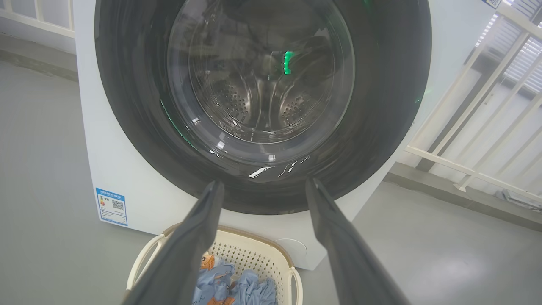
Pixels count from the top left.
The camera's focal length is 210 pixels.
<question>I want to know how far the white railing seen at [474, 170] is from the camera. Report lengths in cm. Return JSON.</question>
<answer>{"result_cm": 138.9}</answer>
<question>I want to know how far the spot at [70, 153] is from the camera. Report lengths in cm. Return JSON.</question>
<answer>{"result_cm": 70.9}</answer>
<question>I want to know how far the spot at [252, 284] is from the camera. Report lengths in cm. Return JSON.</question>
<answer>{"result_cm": 43.5}</answer>
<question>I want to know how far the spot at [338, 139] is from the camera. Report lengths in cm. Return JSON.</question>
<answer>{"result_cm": 36.2}</answer>
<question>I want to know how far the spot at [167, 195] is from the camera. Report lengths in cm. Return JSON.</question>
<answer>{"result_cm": 47.0}</answer>
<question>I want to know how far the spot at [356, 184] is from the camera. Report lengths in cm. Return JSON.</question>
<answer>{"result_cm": 37.6}</answer>
